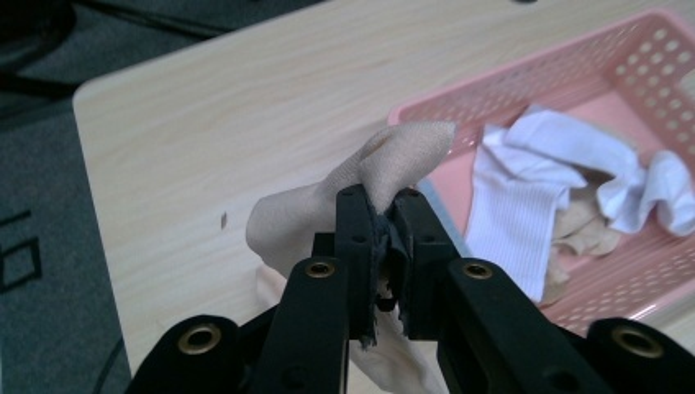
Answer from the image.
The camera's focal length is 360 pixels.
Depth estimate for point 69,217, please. 104.6 cm.
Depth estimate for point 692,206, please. 33.2 cm.
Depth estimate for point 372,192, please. 11.3 cm.
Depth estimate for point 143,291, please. 31.9 cm.
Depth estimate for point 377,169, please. 11.4 cm.
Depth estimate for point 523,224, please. 31.3 cm.
